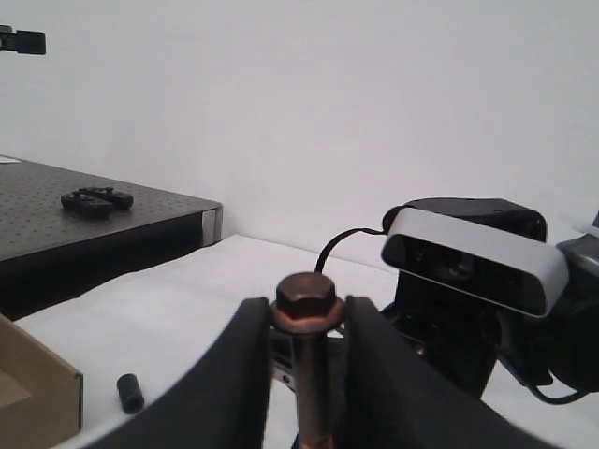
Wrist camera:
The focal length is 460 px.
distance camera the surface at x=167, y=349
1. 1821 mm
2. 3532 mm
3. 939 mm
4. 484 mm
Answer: 4.
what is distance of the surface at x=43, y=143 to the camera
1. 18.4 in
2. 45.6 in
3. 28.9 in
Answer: 2.
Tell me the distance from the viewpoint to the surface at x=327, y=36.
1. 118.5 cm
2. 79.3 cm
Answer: 2.
